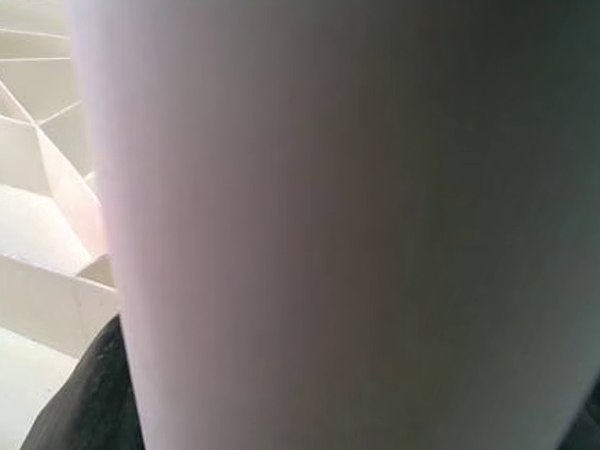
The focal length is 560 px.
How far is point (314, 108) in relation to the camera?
43 mm

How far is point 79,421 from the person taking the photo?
2.27 inches

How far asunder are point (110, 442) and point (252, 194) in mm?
32

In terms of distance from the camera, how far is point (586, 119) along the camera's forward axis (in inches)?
1.76

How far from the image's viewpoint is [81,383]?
0.207 ft

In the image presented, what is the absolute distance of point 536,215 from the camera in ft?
0.155

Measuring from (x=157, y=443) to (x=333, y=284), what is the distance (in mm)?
26

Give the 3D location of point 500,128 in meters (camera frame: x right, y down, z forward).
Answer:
(0.015, -0.007, 0.043)

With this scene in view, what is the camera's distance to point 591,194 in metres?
0.048

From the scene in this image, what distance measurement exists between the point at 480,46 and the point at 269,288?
0.084ft

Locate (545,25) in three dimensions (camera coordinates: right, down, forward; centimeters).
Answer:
(1.7, -1.4, 4.1)

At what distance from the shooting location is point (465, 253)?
0.048 m

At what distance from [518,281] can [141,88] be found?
0.036 metres

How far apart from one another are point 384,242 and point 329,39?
1.7 cm

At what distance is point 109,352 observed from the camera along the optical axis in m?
0.066

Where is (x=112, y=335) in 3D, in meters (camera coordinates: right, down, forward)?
(-0.025, 0.015, 0.072)

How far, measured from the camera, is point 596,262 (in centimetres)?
5.3

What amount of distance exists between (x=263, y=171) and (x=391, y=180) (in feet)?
0.033
